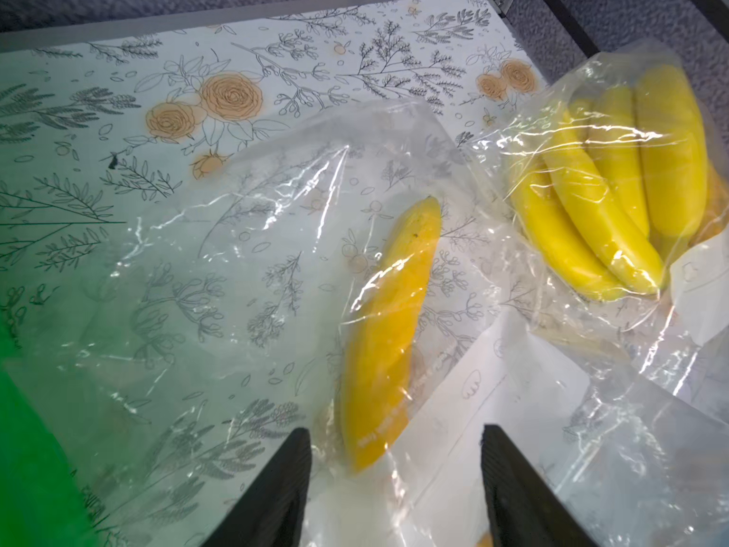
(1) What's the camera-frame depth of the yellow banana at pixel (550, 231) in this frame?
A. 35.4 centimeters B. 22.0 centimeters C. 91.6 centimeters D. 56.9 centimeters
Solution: B.
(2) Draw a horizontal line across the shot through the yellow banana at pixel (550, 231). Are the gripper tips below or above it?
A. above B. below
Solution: B.
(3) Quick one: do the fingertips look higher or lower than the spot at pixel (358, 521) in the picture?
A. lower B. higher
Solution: B.
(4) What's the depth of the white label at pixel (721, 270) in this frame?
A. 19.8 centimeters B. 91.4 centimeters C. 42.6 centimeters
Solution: A.
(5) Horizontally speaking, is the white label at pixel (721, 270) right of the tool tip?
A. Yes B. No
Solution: A.
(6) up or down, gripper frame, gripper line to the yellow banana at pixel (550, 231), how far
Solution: up 0.5 centimeters
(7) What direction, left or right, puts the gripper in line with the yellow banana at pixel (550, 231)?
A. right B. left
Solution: A.
